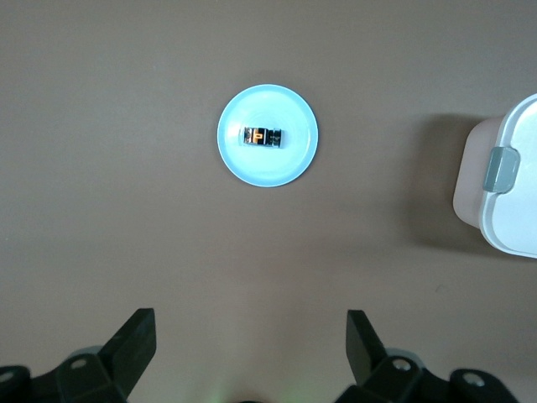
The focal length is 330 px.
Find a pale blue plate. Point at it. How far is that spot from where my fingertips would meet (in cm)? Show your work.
Where the fingertips would meet: at (250, 328), depth ≈ 16.4 cm
Pale blue plate: at (267, 105), depth ≈ 60.1 cm
Forward = object depth − fingertip depth = 60.1 − 16.4 = 43.7 cm
Right of the fingertips ≈ 0.3 cm
Down from the fingertips ≈ -24.6 cm
Straight-line distance = √(forward² + right² + down²) = √(43.7² + 0.3² + (-24.6)²) = 50.1 cm
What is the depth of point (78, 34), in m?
0.595
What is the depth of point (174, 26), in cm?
58.9
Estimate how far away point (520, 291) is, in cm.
64.7
